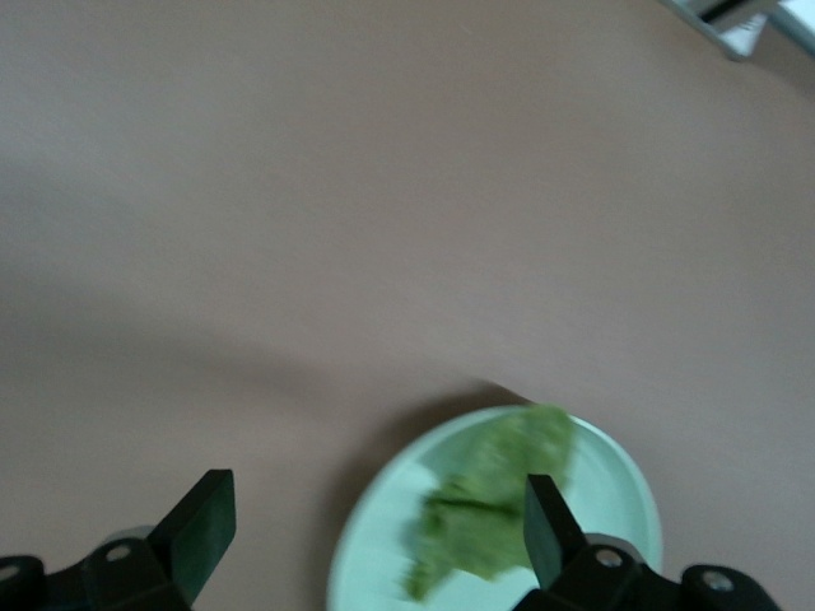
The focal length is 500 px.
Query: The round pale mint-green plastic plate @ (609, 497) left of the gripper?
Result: no
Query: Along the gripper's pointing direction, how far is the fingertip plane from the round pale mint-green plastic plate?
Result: 13.0cm
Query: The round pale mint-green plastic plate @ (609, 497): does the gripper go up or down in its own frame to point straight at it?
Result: down
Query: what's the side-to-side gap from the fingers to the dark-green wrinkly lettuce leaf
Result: right: 4.2cm
